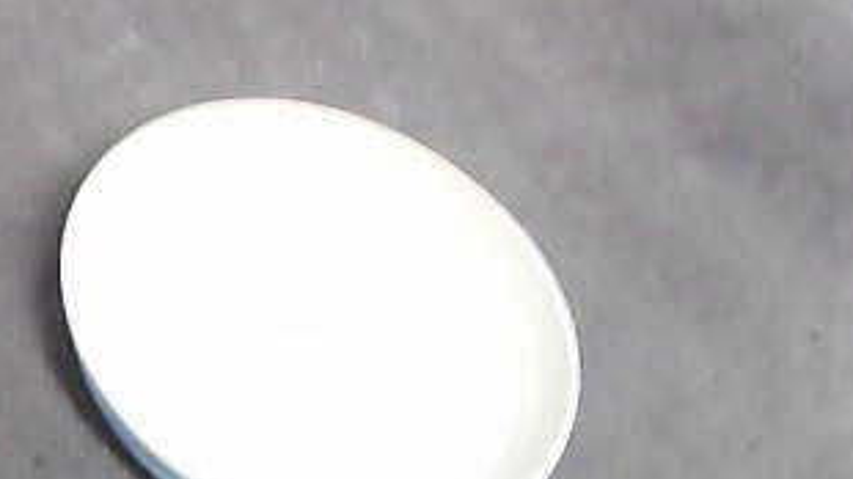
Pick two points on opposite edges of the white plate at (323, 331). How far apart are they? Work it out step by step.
Real size: about 20.3 cm
Opposite edges: (72, 208), (560, 452)
Size in the image = sqrt((560 - 72)^2 + (452 - 208)^2) = 546 px
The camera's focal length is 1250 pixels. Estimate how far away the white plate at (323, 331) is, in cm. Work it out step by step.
Depth = focal length * real size / size in the image = 1250 * 20.3 / 546 = 46.5 cm
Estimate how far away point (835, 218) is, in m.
0.605
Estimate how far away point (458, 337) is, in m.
0.502
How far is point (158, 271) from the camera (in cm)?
48.4
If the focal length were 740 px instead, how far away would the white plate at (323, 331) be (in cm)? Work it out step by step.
Depth = focal length * real size / size in the image = 740 * 20.3 / 546 = 27.5 cm
